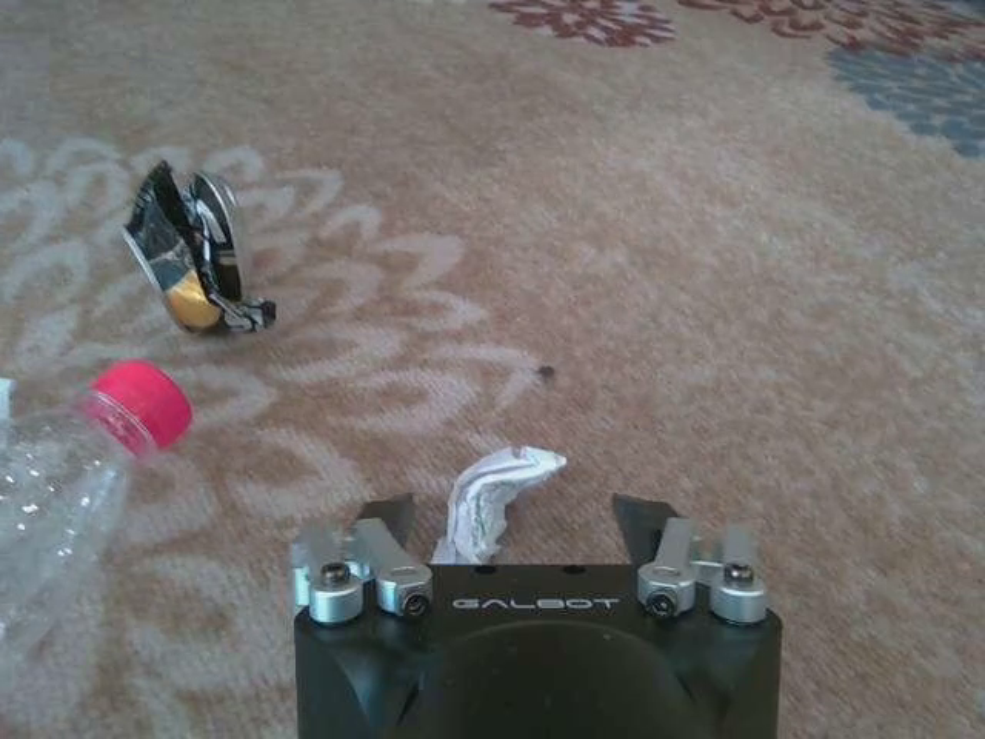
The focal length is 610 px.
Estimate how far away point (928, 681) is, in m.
0.200
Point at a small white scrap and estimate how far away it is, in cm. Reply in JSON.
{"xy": [500, 476], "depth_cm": 22.1}
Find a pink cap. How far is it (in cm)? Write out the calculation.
Position in the image: (134, 384)
Edges: (112, 367), (183, 430)
Apparent size = sqrt((183 - 112)^2 + (430 - 367)^2) = 95 px
Physical size ≈ 3.1 cm
Distance from the camera = focal length * physical size / apparent size = 610 * 3.1 / 95 = 19.9 cm
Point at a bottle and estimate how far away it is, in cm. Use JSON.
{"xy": [46, 545], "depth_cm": 19.7}
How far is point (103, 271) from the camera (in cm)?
29.1
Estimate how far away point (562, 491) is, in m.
0.236
